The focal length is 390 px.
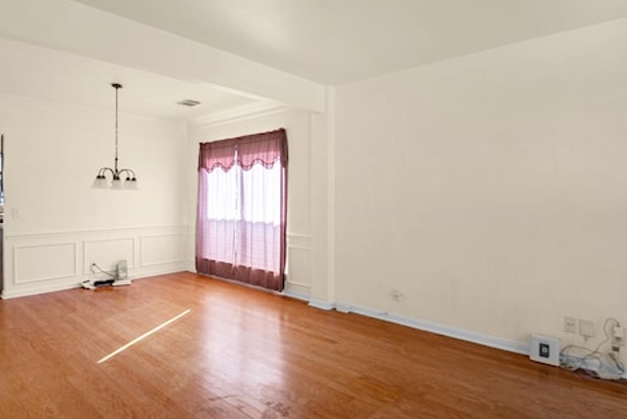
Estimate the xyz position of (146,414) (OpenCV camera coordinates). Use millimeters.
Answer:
(-1081, 1321, 2369)

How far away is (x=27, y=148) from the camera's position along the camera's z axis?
16.9 feet

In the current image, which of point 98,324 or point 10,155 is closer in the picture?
point 98,324

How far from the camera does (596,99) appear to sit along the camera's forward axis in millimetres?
3332

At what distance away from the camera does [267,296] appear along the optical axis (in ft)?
17.8

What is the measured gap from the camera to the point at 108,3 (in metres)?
2.74

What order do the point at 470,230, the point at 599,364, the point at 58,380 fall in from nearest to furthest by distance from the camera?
the point at 58,380 < the point at 599,364 < the point at 470,230

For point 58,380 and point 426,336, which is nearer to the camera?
point 58,380

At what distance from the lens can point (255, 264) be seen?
5.90 metres

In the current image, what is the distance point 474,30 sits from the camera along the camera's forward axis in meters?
3.38

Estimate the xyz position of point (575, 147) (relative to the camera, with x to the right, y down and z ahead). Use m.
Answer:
(2.14, -0.50, 3.41)

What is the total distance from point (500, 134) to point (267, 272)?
349cm

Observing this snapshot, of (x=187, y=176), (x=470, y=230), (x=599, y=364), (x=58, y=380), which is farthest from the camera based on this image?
(x=187, y=176)

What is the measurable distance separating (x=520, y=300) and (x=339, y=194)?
2266 mm

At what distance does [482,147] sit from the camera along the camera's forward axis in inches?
153

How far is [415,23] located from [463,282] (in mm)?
2404

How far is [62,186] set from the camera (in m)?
5.48

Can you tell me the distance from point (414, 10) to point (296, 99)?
1.79m

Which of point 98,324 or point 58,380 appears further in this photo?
point 98,324

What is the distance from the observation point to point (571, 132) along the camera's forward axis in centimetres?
343

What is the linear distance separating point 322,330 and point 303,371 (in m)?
1.02

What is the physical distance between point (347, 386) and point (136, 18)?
322 centimetres

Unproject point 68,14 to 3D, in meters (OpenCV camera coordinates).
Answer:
(-1.73, -1.38, 2.68)
